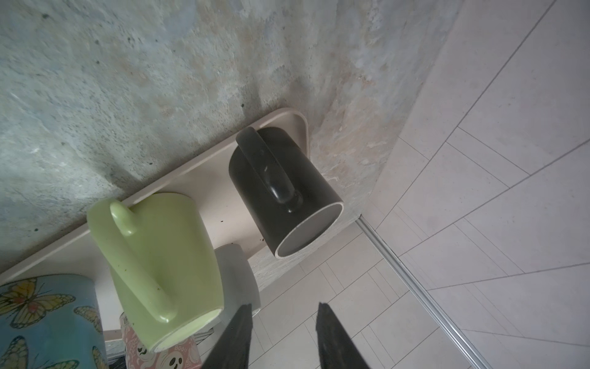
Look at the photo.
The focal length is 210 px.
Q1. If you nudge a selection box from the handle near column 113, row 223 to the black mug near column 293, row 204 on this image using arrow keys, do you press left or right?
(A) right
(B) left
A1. A

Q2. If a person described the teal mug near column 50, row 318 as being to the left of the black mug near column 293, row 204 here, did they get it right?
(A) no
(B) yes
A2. B

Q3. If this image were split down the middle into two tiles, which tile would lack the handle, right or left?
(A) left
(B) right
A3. B

